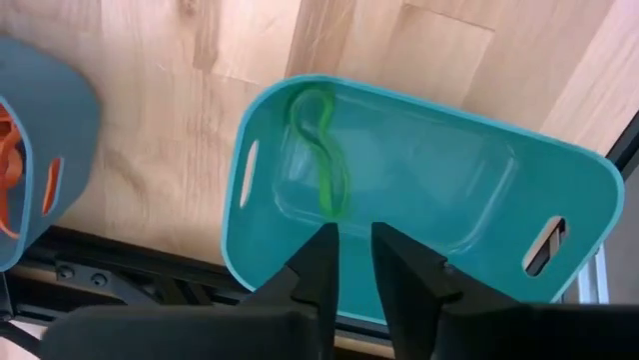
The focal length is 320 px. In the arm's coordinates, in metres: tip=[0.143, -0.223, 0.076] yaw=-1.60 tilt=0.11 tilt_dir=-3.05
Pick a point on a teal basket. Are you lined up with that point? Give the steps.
Teal basket: at (411, 164)
Spot straight below the gripper: (338, 153)
Gap right in the image ≈ 0.041 m
Gap up in the image ≈ -0.007 m
Image right, in the arm's axes = (cos(yaw), sin(yaw)) = (cos(-1.60), sin(-1.60)) = (-0.029, -1.000)
Image up, in the arm's axes = (-sin(yaw), cos(yaw)) = (1.000, -0.029)
Move = gap right · image right + gap up · image up = 0.041 · (-0.029, -1.000) + (-0.007) · (1.000, -0.029) = (-0.008, -0.041) m
Target = tip + move = (0.143, -0.223) + (-0.008, -0.041) = (0.135, -0.264) m
Distance to move = √((-0.008)² + (-0.041)²) = 0.042 m
Lined up (within 0.02 m)? 0.042 ≥ 0.02, so no
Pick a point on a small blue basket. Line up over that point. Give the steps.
Small blue basket: at (47, 98)
Spot straight below the gripper: (338, 153)
Gap right in the image ≈ -0.131 m
Gap up in the image ≈ 0.037 m
Image right, in the arm's axes = (cos(yaw), sin(yaw)) = (cos(-1.60), sin(-1.60)) = (-0.029, -1.000)
Image up, in the arm's axes = (-sin(yaw), cos(yaw)) = (1.000, -0.029)
Move = gap right · image right + gap up · image up = -0.131 · (-0.029, -1.000) + 0.037 · (1.000, -0.029) = (0.041, 0.130) m
Target = tip + move = (0.143, -0.223) + (0.041, 0.130) = (0.184, -0.093) m
Distance to move = √(0.041² + 0.130²) = 0.136 m
Already lined up (within 0.02 m)? 0.136 ≥ 0.02, so no
